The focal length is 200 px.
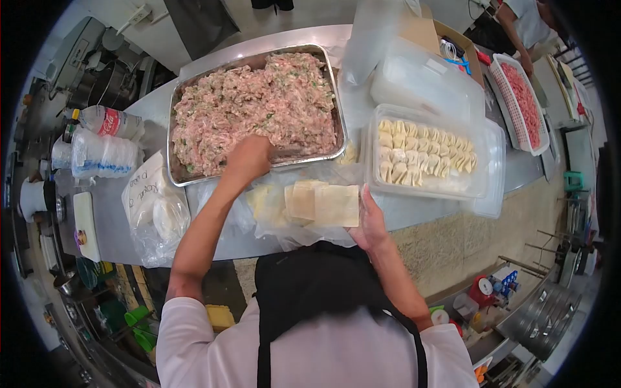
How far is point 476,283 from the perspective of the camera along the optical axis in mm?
1166

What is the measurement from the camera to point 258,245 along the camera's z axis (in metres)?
0.52

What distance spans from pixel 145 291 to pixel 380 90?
277.0cm

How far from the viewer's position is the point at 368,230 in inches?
13.42

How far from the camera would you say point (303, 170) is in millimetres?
490

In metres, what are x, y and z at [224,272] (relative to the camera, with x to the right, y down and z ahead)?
(-0.688, 0.630, 1.392)

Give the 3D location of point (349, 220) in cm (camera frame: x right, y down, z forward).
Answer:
(7.8, 5.3, 38.5)

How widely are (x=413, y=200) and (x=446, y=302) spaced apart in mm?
1552

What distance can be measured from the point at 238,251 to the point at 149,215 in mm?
308

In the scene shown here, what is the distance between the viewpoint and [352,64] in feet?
1.38

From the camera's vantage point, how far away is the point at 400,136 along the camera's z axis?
36.8 cm

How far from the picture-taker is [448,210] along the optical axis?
518mm

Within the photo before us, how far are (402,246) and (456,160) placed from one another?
4.026 ft

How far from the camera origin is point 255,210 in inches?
19.83

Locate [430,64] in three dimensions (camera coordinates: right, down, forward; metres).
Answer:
(0.324, -0.348, 0.379)

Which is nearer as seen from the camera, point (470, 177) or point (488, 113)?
point (470, 177)

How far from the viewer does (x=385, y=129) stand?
14.68 inches

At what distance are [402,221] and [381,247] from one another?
0.793 ft

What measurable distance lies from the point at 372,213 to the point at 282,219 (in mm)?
252
